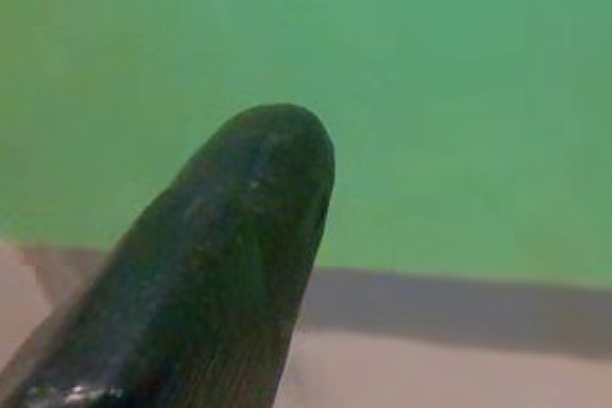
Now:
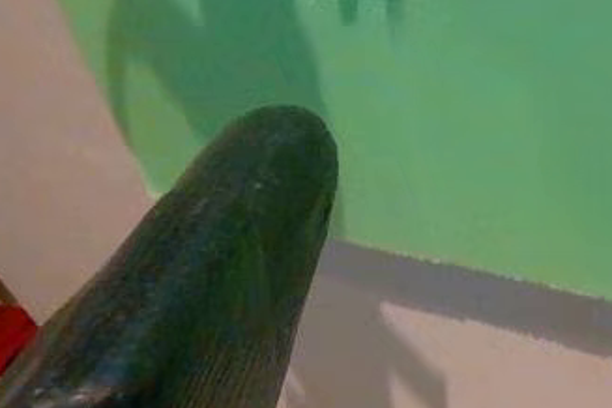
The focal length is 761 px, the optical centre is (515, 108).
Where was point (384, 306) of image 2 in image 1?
hidden
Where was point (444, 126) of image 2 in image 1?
hidden
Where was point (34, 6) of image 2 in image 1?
out of view
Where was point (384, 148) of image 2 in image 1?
hidden
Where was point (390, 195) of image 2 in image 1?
hidden
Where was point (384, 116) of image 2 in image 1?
hidden
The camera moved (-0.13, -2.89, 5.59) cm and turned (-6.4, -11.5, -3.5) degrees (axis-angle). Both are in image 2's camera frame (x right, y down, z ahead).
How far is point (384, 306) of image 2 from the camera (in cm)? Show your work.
Same point in image 1: hidden, so can't triangulate
Estimated depth ≈ 39.3 cm
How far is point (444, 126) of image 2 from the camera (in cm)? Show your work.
Same point in image 1: hidden, so can't triangulate
Estimated depth ≈ 28.0 cm
